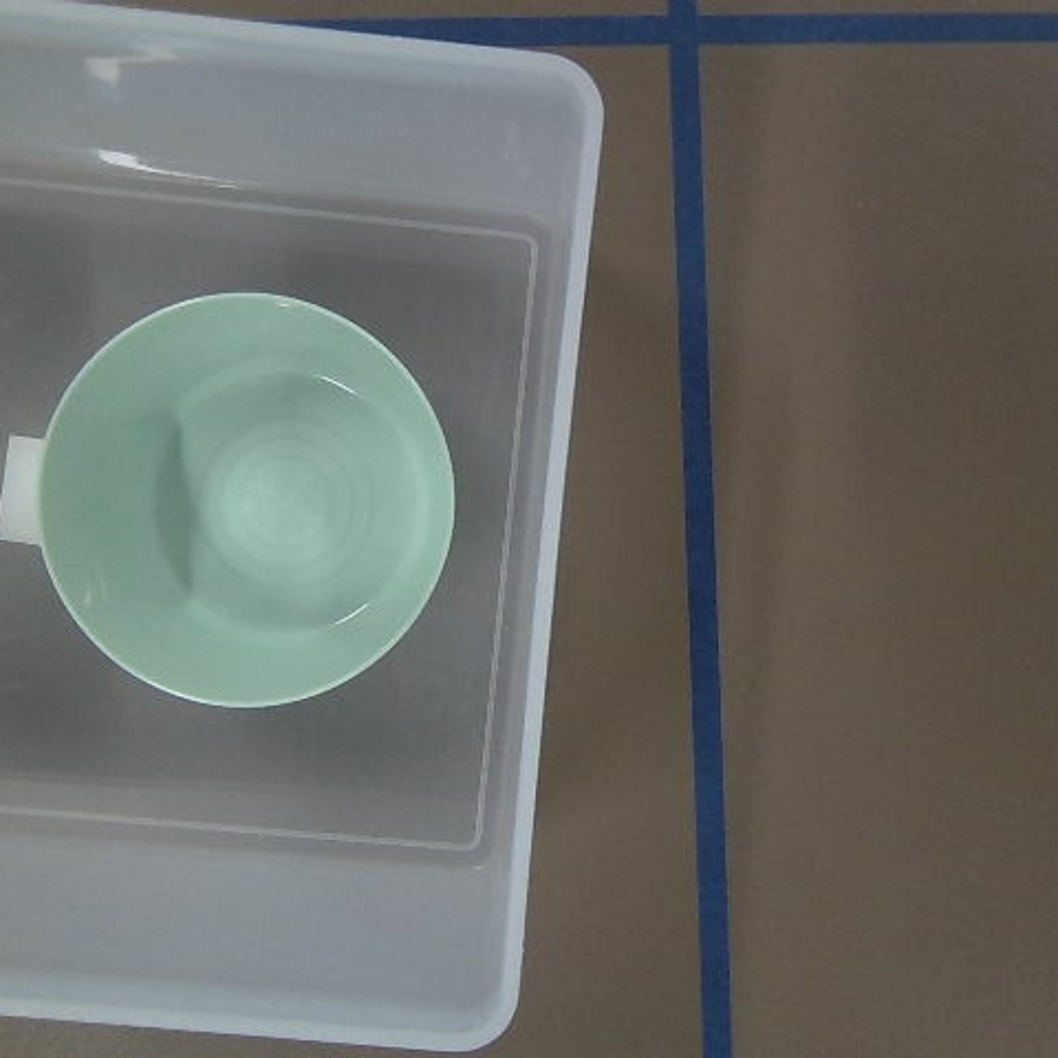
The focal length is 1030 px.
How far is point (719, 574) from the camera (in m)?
0.349
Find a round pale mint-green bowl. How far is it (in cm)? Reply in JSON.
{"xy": [247, 494], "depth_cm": 34.1}
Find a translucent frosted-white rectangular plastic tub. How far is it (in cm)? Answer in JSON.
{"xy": [124, 854], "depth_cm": 33.5}
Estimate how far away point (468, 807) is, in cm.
34.5
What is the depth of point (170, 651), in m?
0.316
